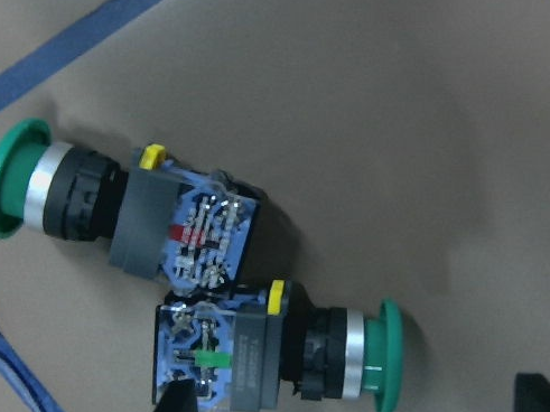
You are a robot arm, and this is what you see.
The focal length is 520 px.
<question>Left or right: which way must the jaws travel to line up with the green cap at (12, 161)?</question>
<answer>Left</answer>
